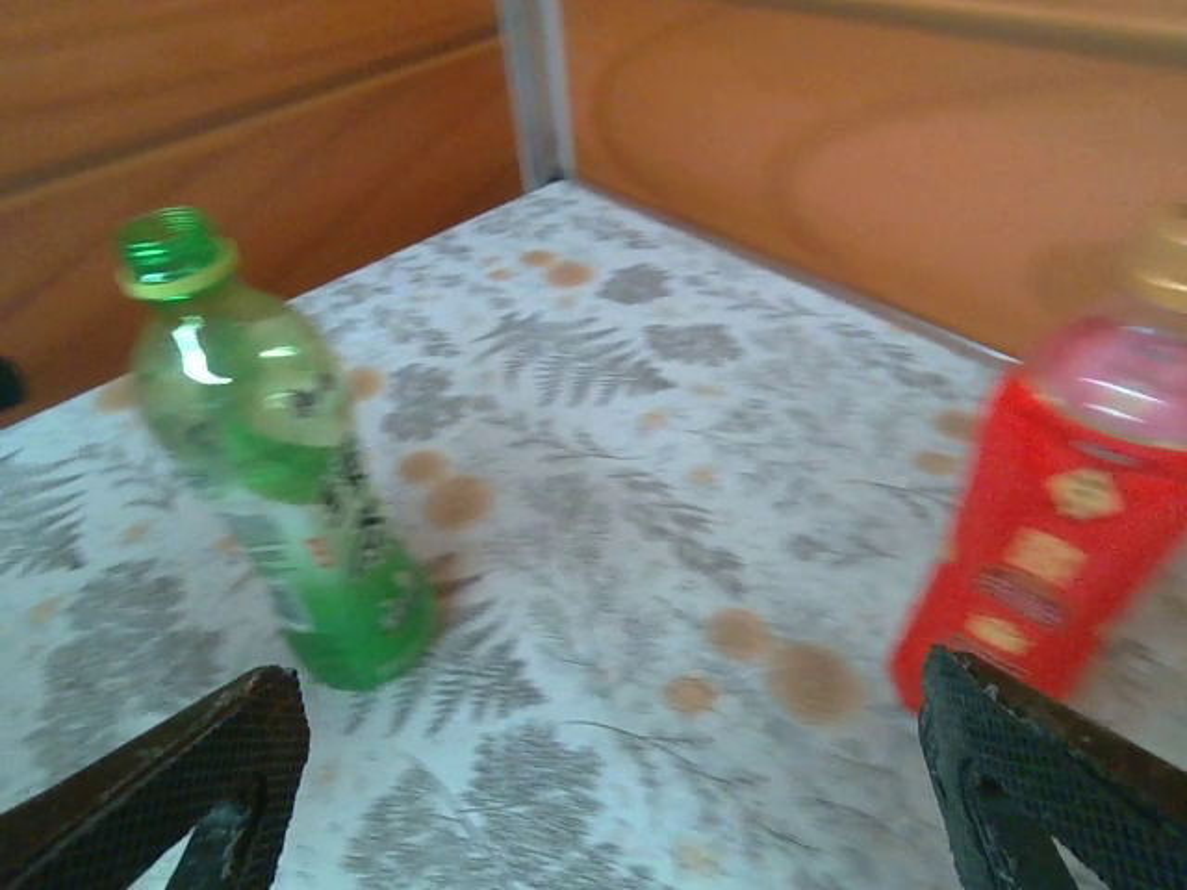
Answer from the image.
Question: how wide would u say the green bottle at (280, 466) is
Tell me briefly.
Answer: Around 59 mm, I'd say.

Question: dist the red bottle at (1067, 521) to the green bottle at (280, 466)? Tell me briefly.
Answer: I get 245 mm.

